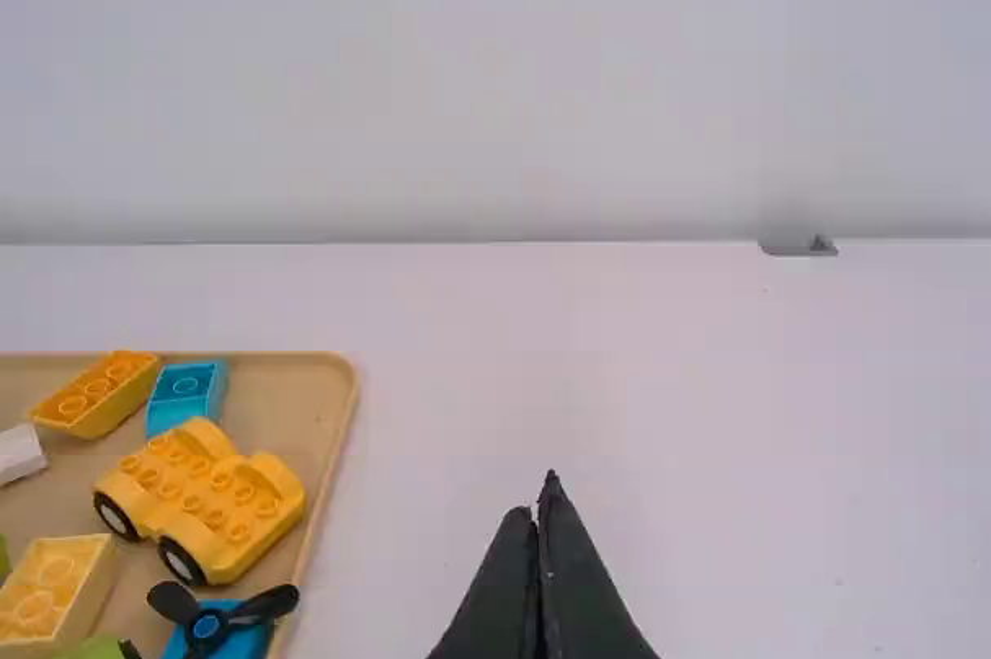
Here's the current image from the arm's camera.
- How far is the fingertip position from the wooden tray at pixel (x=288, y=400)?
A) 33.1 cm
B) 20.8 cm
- A
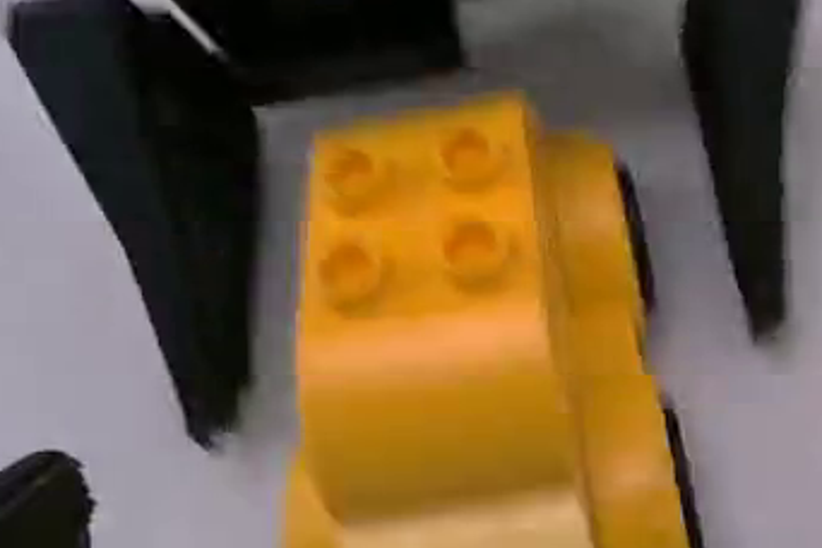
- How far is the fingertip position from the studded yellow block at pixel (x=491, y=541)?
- 2.8 cm
